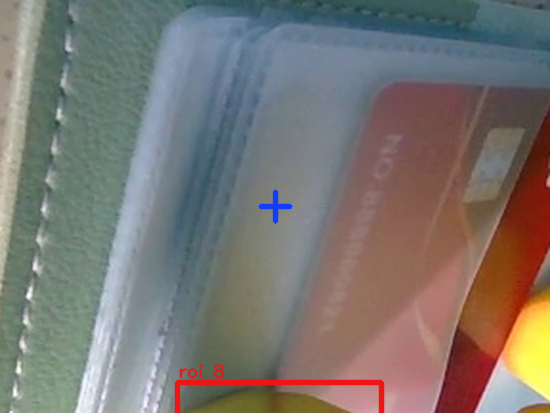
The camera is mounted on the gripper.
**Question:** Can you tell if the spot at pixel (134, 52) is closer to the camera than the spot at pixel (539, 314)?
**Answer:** yes

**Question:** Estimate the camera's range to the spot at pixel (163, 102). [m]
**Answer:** 0.073

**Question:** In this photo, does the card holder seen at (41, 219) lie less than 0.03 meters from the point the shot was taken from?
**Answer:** no

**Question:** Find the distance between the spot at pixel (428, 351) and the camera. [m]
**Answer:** 0.116

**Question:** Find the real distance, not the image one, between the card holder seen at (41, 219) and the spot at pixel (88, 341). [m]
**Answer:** 0.016

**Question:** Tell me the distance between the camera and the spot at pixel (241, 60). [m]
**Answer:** 0.073

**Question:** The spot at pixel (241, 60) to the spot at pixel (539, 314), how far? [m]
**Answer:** 0.080

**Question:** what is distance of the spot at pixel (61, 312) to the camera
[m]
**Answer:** 0.078

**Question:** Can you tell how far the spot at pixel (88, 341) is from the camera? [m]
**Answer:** 0.082

